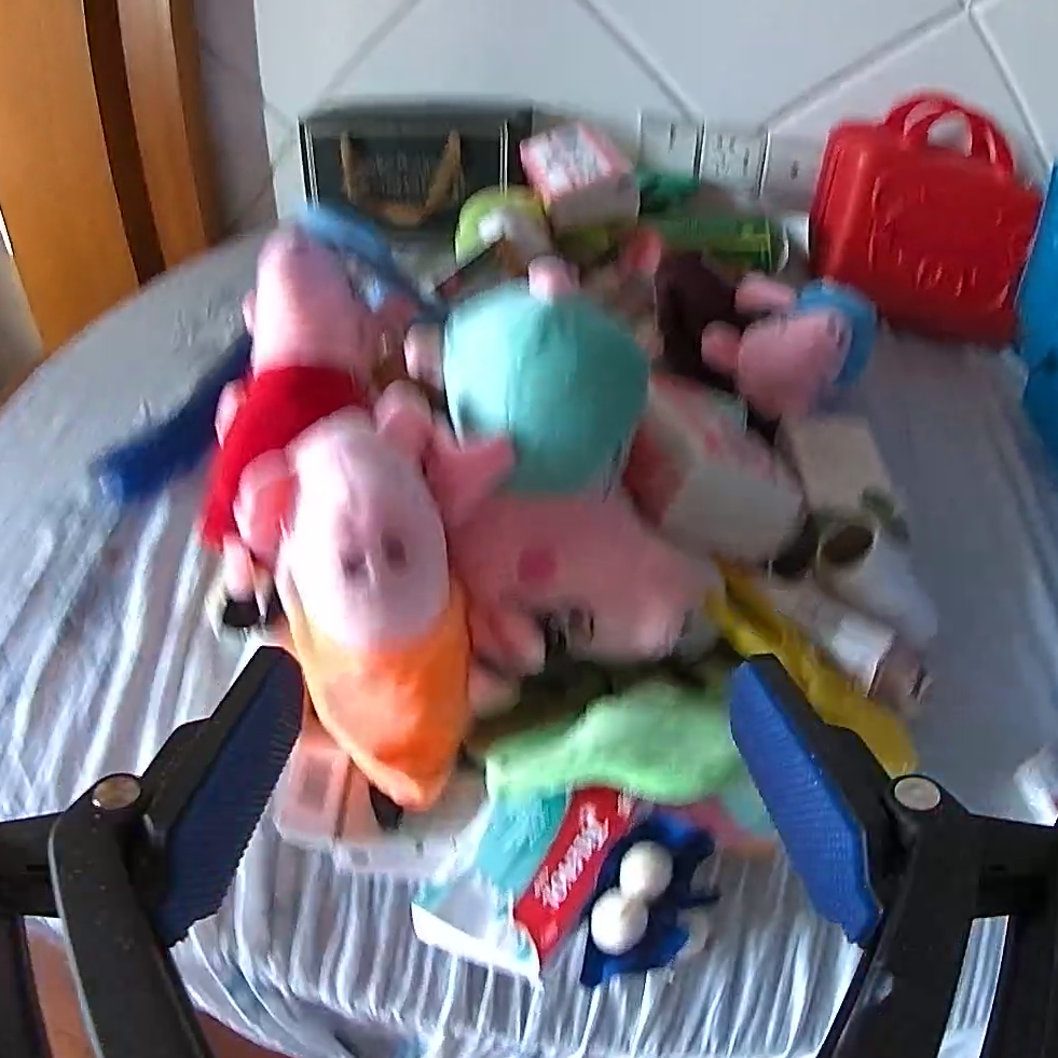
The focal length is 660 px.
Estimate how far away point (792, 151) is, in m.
0.722
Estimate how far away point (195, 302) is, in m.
0.716
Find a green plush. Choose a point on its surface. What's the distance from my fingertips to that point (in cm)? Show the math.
Where the fingertips would meet: pixel (510, 655), depth ~ 13.1 cm
Green plush: pixel (539, 369), depth ~ 28.2 cm
Ahead = object depth - fingertip depth = 28.2 - 13.1 = 15.1 cm
Right of the fingertips ~ 1.2 cm
Down from the fingertips ~ -8.3 cm
Total distance = sqrt(ahead**2 + right**2 + down**2) = sqrt(15.1**2 + 1.2**2 + (-8.3)**2) = 17.3 cm
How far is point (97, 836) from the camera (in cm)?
6.2
